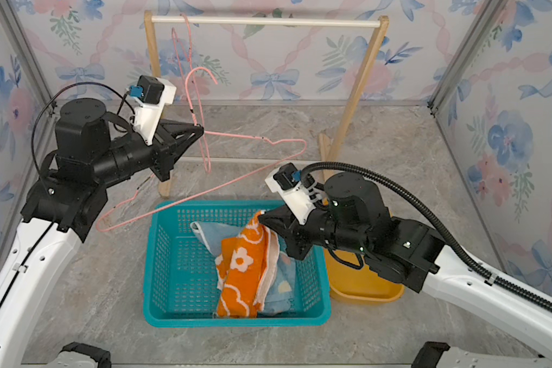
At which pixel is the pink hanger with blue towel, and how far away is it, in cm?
(182, 56), 114.3 cm
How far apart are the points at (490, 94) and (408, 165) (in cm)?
26.4
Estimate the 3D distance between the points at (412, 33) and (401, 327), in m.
0.724
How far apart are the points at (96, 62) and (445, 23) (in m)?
0.949
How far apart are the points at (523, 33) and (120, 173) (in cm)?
95.8
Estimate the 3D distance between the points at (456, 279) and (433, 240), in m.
0.055
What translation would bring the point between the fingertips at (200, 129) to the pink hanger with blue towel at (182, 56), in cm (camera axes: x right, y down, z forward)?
-7.4, -22.4, 48.3
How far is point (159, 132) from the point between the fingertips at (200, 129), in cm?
9.1
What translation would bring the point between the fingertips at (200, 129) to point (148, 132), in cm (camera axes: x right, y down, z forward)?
-6.9, 0.7, -8.5
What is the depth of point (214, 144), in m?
1.139
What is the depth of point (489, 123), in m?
1.037
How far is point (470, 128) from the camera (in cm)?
111.1
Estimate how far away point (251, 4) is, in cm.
102.2
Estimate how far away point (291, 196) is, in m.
0.634
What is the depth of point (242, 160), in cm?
110.6
